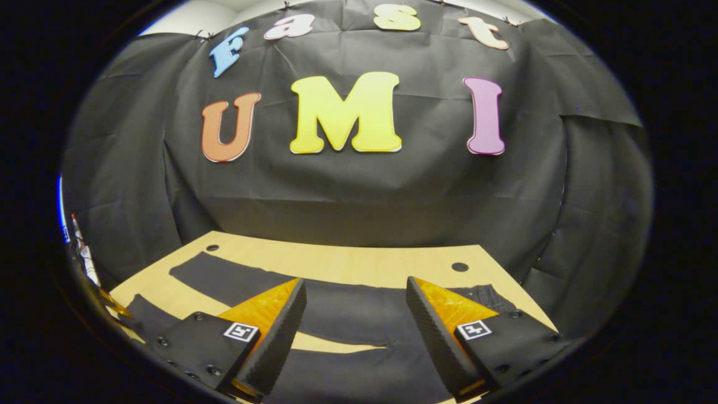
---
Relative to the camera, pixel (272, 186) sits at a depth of 65.0 centimetres.
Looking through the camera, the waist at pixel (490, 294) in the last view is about 36.8 centimetres away.
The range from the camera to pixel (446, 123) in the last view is 54.9 centimetres.
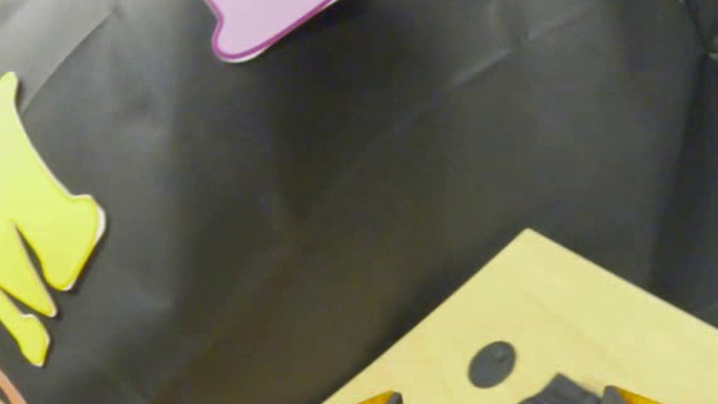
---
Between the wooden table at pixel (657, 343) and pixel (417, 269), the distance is 30.8 centimetres.
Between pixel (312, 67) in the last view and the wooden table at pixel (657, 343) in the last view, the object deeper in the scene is pixel (312, 67) in the last view.
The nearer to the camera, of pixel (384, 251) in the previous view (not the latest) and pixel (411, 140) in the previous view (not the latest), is pixel (411, 140) in the previous view (not the latest).
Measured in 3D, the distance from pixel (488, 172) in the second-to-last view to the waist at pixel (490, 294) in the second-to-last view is 46.3 centimetres.
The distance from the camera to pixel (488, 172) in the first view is 60.0 centimetres.
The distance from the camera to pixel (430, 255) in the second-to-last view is 62.1 centimetres.
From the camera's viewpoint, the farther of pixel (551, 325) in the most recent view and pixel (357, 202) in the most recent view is pixel (357, 202) in the most recent view.
